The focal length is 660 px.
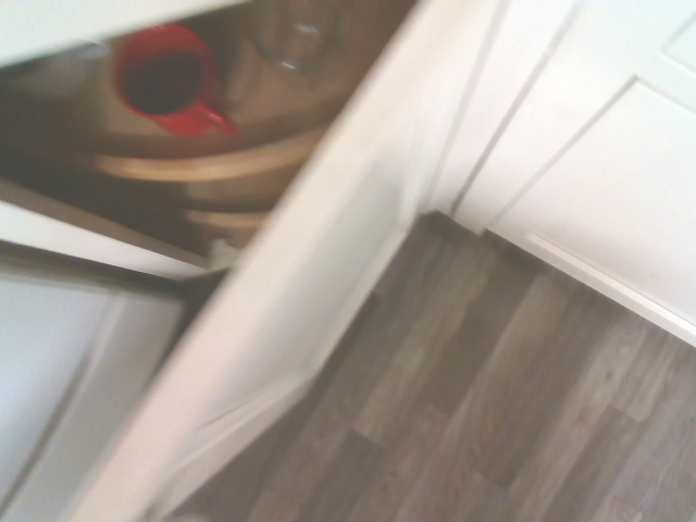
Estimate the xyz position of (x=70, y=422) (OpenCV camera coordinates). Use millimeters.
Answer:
(-348, 209, 831)

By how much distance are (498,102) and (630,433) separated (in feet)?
2.338

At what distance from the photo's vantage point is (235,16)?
0.650m

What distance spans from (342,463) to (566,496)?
1.193 feet

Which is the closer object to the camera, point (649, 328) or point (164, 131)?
point (164, 131)

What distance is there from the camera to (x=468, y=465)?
1.083 meters

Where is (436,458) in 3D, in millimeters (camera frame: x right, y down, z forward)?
(143, 334, 1087)

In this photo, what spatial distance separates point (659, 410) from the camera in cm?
107.3

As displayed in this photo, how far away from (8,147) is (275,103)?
28.0 cm

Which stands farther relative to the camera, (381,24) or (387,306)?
(387,306)

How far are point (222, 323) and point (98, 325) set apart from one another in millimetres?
572

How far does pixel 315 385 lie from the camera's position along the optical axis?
3.631 ft

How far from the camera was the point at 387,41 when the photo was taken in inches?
25.98

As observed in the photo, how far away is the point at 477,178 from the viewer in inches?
33.27

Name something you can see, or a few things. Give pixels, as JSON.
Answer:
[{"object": "blurred cabinet door", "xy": [305, 282]}]

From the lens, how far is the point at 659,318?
1.039 m

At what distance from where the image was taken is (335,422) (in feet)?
3.612
